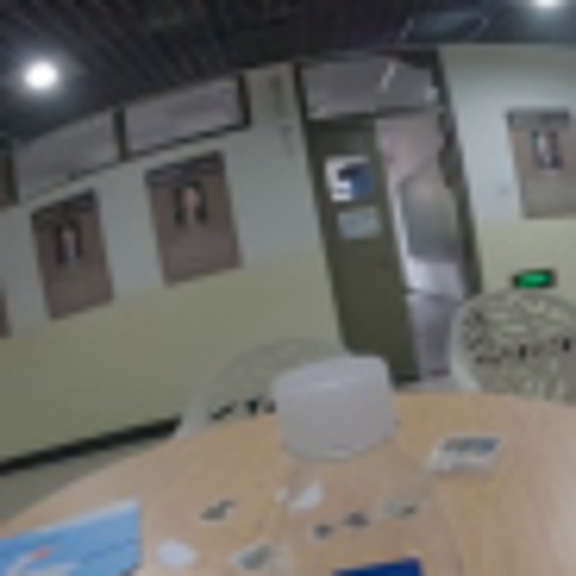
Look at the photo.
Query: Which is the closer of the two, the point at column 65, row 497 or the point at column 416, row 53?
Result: the point at column 65, row 497
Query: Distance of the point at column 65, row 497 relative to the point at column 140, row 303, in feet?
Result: 10.0 feet
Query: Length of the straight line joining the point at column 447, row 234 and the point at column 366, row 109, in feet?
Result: 3.5 feet
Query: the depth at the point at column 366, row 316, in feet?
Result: 12.2 feet
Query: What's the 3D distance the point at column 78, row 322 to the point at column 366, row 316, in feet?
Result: 6.7 feet
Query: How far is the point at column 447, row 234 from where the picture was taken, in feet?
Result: 12.1 feet
